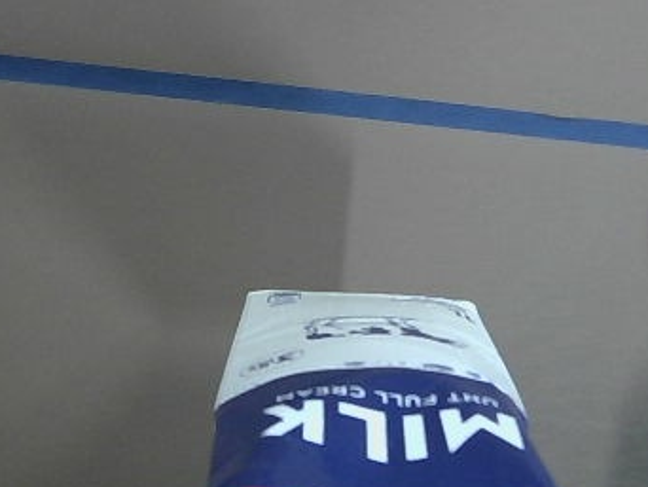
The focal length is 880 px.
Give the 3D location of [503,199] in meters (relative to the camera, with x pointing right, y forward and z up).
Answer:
(0.073, 0.362, 0.018)

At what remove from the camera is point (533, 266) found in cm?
36.9

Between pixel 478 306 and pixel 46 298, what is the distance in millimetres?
178

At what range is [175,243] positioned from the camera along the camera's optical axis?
357 millimetres

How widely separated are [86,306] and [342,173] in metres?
0.118

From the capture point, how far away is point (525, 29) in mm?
349

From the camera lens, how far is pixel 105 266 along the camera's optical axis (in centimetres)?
35.7

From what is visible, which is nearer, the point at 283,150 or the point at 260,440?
the point at 260,440

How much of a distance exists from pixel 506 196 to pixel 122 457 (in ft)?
0.639

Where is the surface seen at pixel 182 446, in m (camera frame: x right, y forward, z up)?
(-0.060, 0.376, -0.086)

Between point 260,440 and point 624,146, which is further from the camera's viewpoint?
point 624,146

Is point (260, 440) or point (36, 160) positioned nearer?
point (260, 440)

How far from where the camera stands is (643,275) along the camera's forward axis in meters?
0.373

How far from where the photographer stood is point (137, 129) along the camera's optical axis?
13.65 inches

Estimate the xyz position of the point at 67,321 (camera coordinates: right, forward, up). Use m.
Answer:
(-0.105, 0.361, -0.032)

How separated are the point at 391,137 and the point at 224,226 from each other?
7.6 centimetres

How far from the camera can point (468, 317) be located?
251mm

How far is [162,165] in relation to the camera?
0.350 metres

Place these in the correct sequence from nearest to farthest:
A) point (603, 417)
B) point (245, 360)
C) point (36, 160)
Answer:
point (245, 360), point (36, 160), point (603, 417)

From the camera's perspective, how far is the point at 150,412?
0.371 metres

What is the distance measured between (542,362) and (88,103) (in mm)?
216

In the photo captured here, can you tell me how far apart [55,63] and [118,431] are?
0.153m

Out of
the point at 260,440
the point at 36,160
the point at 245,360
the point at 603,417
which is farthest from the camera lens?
the point at 603,417
